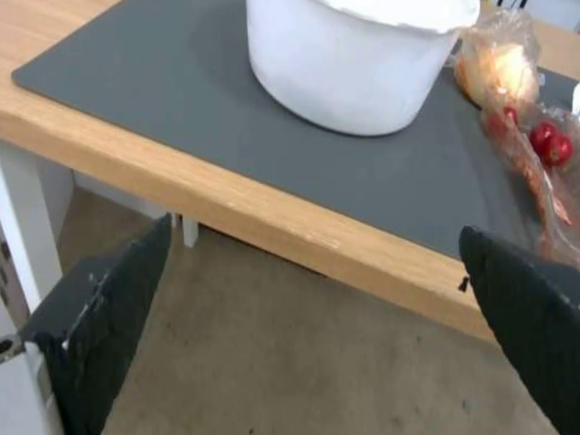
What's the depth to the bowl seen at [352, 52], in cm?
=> 26.8 cm
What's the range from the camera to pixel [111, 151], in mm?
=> 259 mm
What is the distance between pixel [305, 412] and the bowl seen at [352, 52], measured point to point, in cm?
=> 85.5 cm
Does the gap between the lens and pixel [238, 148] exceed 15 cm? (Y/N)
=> Y
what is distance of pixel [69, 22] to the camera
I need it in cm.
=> 34.3 cm
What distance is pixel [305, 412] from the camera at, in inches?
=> 37.8 in
